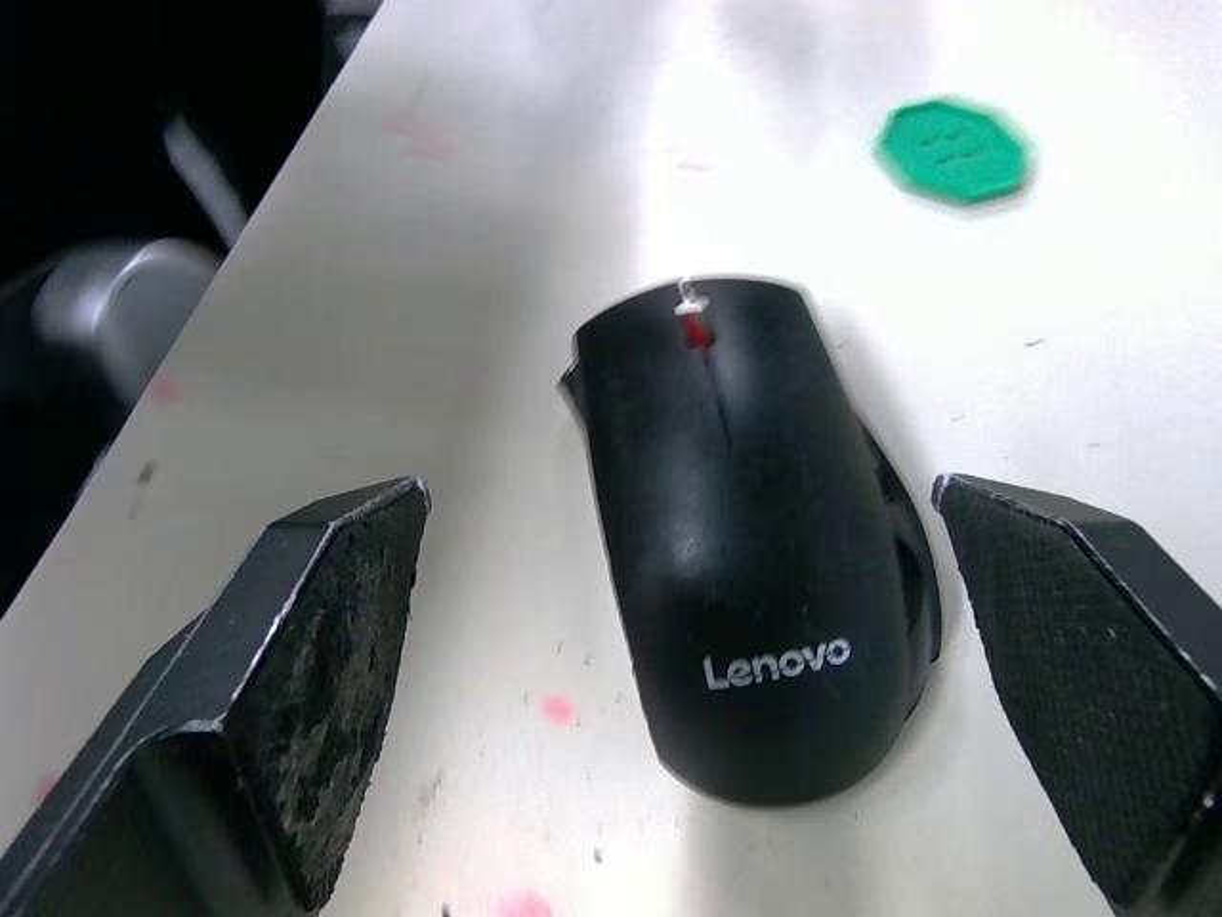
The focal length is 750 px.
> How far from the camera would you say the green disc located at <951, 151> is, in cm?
25.0 cm
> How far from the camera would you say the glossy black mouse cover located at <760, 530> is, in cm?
14.5 cm
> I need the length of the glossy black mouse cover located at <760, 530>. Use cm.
11.5 cm
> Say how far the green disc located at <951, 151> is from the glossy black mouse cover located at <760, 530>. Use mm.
179 mm
